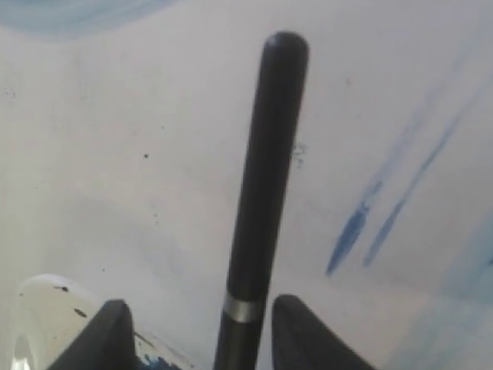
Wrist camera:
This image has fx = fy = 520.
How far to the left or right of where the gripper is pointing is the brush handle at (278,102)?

20 mm right

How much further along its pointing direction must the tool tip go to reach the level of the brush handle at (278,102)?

Around 26 mm

